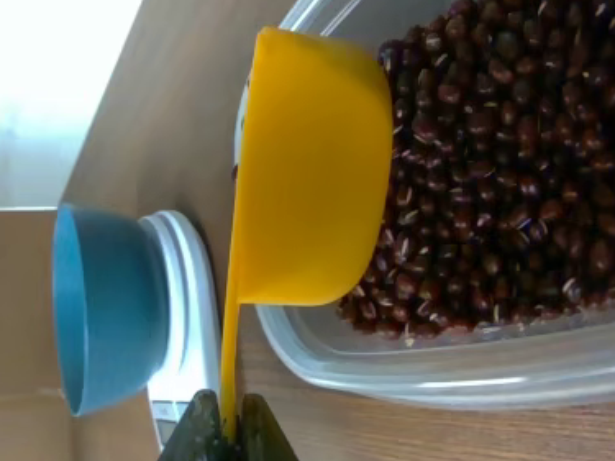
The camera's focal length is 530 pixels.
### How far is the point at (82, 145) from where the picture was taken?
The point at (82, 145) appears at a camera distance of 0.883 m.

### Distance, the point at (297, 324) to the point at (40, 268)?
The vector from the point at (297, 324) to the point at (40, 268) has a length of 1.111 m.

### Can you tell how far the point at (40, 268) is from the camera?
The estimated depth of the point at (40, 268) from the camera is 1.123 m.

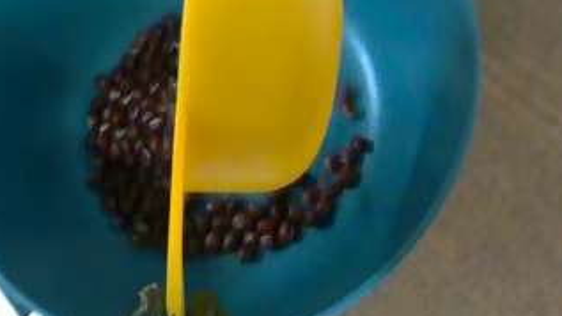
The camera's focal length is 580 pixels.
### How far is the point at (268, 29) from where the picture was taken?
The point at (268, 29) appears at a camera distance of 0.107 m.

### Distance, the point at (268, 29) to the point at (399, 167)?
The vector from the point at (268, 29) to the point at (399, 167) has a length of 0.102 m.

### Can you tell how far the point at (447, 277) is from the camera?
The estimated depth of the point at (447, 277) from the camera is 0.248 m.

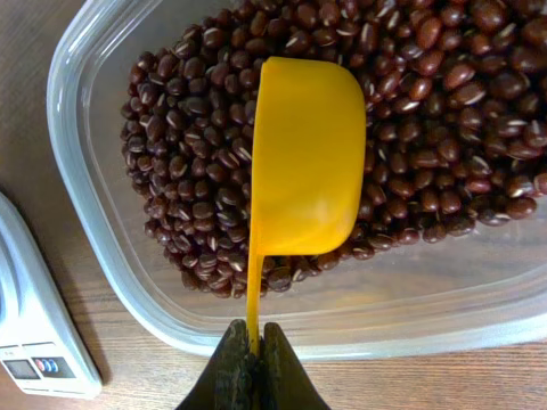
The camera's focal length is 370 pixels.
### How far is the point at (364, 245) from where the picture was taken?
The point at (364, 245) appears at a camera distance of 0.124 m.

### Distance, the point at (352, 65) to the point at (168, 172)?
The vector from the point at (352, 65) to the point at (168, 172) has a length of 0.073 m.

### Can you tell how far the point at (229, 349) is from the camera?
The estimated depth of the point at (229, 349) from the camera is 0.076 m.

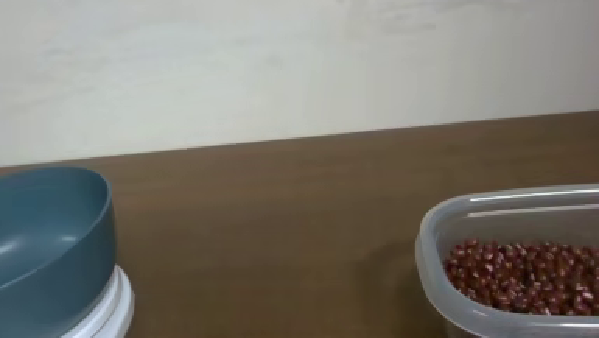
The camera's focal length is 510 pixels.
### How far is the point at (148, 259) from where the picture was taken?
The point at (148, 259) appears at a camera distance of 0.433 m.

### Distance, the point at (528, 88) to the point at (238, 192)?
The vector from the point at (528, 88) to the point at (238, 192) has a length of 0.337 m.

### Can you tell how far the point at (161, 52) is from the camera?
The estimated depth of the point at (161, 52) from the camera is 0.591 m.

